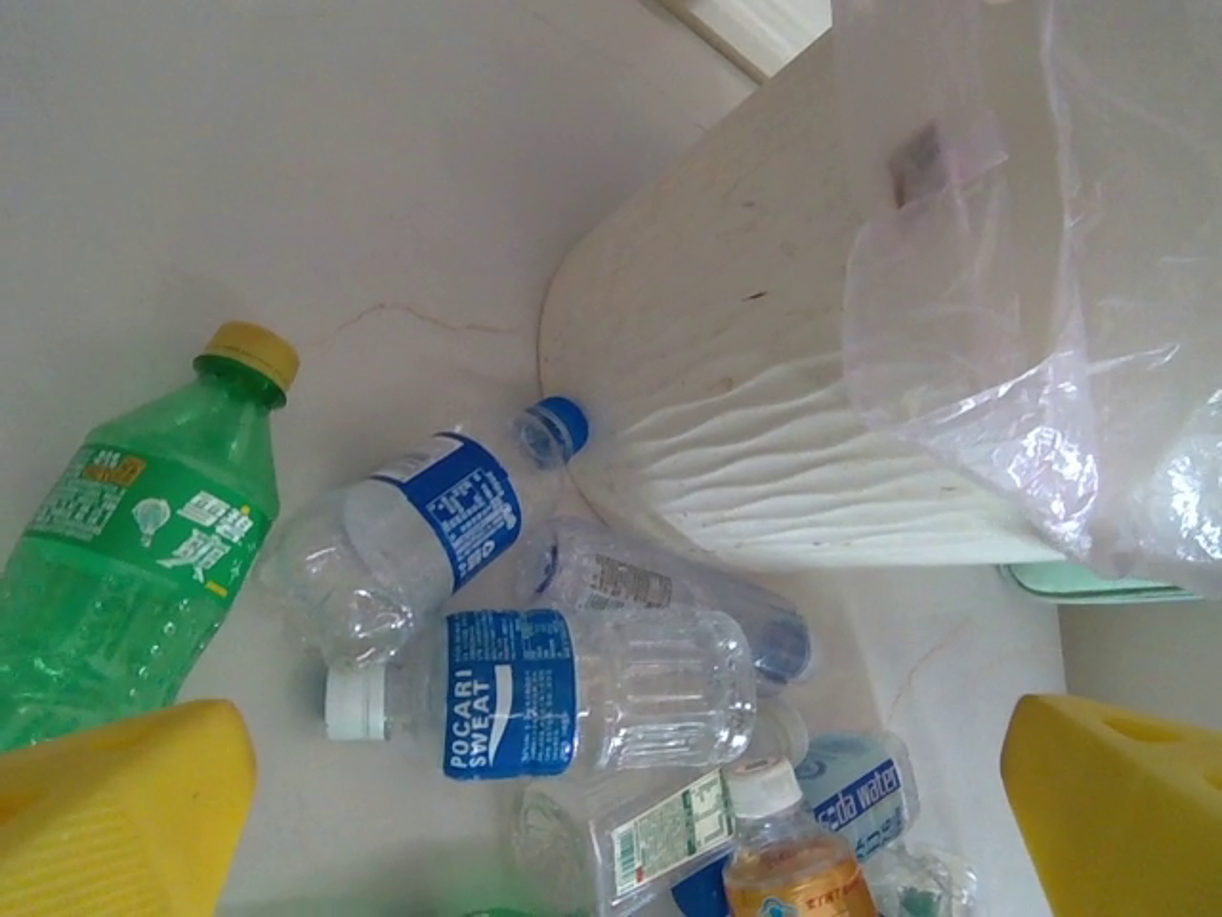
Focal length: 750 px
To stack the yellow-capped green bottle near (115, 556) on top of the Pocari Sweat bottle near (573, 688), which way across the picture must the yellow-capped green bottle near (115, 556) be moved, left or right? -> Right.
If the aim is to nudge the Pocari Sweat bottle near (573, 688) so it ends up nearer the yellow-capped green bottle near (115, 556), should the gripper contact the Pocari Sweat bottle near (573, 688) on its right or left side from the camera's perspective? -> Right.
